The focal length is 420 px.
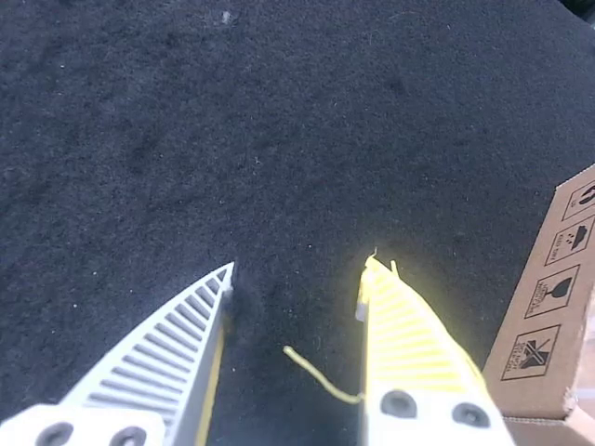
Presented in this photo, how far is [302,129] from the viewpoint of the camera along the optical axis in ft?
0.705

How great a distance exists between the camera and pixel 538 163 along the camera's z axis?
242 mm

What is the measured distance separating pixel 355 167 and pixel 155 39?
122mm

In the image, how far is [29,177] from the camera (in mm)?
172

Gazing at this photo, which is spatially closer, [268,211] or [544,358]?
[544,358]

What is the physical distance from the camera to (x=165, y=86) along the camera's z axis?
8.15 inches

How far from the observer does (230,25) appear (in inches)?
9.27

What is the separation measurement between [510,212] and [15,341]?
0.752 feet

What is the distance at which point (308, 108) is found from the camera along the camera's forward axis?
8.73 inches

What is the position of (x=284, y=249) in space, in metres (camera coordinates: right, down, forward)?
(-0.001, 0.014, 0.185)

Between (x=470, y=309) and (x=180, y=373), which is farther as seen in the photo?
(x=470, y=309)

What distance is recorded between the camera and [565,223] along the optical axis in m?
0.200

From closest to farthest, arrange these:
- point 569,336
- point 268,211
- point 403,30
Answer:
point 569,336 → point 268,211 → point 403,30

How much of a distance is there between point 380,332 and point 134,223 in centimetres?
11.4

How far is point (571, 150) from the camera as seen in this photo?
10.00 inches

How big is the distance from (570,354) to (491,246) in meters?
0.074

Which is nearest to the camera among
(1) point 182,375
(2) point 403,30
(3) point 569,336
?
(1) point 182,375

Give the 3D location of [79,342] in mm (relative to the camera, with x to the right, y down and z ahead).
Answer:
(-73, 45, 151)

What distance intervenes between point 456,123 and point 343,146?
7.3 centimetres

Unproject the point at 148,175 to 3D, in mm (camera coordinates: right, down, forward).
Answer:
(-60, -18, 185)

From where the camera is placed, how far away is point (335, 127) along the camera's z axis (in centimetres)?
22.0

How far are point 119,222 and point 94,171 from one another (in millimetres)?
26

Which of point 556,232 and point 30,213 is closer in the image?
point 30,213
